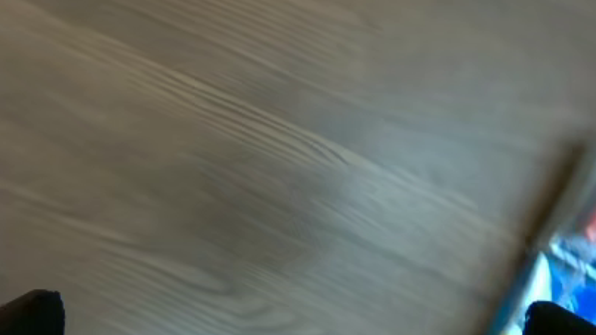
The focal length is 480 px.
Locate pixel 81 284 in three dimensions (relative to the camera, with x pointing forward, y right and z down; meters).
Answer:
(0.449, -0.203, 0.109)

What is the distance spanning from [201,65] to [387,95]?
0.179m

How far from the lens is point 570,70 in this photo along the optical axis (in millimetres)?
455

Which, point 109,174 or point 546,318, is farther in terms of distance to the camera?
point 109,174

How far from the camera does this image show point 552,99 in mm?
454

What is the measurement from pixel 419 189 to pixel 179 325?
0.845ft

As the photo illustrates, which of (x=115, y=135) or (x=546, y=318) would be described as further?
(x=115, y=135)

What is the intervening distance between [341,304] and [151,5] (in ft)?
1.107

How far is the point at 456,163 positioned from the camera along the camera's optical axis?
453 millimetres

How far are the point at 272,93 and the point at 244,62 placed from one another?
40mm

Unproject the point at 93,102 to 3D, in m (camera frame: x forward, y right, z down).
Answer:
(0.453, -0.196, -0.062)

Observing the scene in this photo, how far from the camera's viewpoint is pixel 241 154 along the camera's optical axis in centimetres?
45.2

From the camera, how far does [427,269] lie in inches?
17.75

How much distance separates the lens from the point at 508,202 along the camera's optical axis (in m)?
0.452

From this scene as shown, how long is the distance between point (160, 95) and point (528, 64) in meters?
0.353

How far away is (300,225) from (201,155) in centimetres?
11.4

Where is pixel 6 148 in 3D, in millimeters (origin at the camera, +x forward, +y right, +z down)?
(451, -279, -18)

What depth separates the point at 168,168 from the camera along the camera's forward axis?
0.452 m

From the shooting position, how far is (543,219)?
45.2cm

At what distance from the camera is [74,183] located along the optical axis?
451 millimetres
